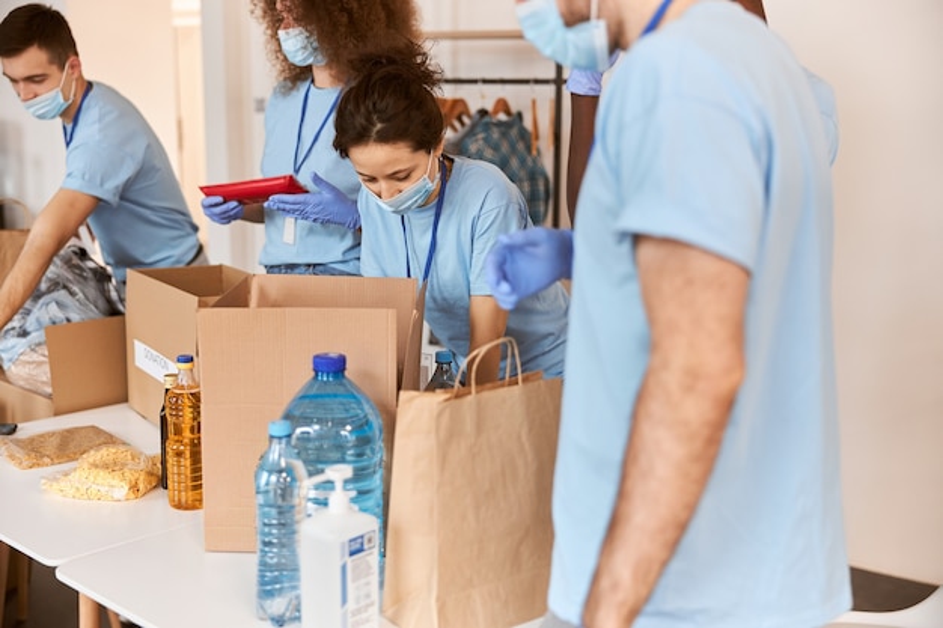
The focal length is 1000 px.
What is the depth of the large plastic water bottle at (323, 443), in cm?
133.2
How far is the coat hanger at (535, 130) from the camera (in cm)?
347.9
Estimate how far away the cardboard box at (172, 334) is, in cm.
200.4
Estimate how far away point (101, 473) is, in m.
1.65
